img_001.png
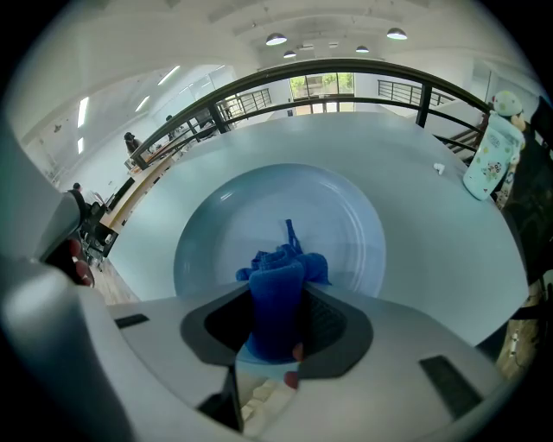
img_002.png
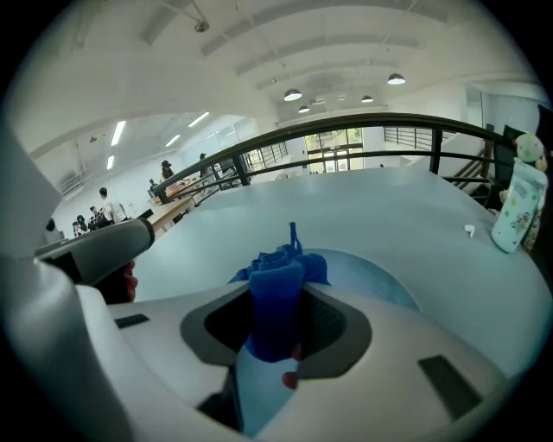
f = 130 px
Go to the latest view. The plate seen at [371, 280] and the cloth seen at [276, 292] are fourteen centimetres apart.
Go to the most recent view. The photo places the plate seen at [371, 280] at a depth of fourteen centimetres.
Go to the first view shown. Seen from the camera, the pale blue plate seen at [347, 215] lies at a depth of fifteen centimetres.
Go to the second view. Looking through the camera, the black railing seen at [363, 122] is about fifty-six centimetres away.
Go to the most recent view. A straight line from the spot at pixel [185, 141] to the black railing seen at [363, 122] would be six hundred sixty-two centimetres long.
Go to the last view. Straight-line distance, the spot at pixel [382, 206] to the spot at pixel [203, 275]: forty-six centimetres.
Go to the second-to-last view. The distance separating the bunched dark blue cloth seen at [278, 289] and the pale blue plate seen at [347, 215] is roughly twelve centimetres.
